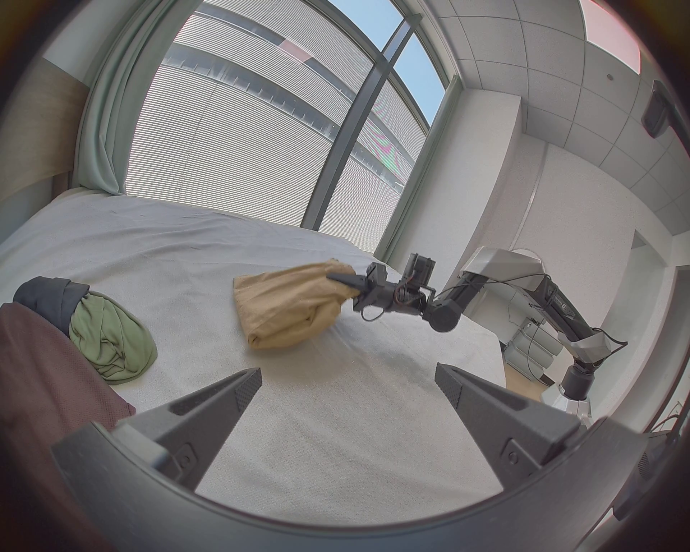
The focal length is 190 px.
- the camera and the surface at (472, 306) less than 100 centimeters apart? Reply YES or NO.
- NO
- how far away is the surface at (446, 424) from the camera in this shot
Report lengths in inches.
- 10.1 inches or so.
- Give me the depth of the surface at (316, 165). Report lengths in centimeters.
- Estimated at 133.0 centimeters.
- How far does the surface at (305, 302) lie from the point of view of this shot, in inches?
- That's 11.2 inches.
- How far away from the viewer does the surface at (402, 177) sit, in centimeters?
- Around 188.2 centimeters.
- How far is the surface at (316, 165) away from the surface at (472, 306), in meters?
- 2.499 meters
